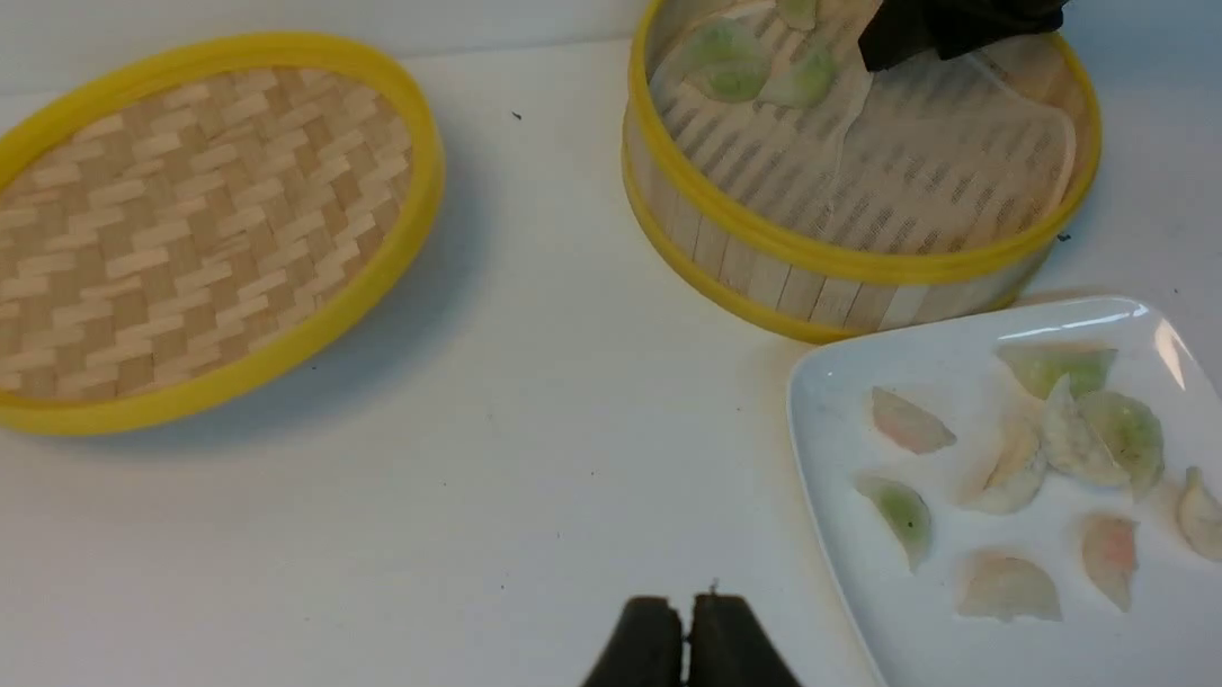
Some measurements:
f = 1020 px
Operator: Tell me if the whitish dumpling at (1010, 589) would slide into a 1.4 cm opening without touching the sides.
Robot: no
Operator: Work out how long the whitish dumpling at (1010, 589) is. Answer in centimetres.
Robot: ~4.3 cm
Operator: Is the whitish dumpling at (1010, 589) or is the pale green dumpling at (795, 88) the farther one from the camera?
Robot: the pale green dumpling
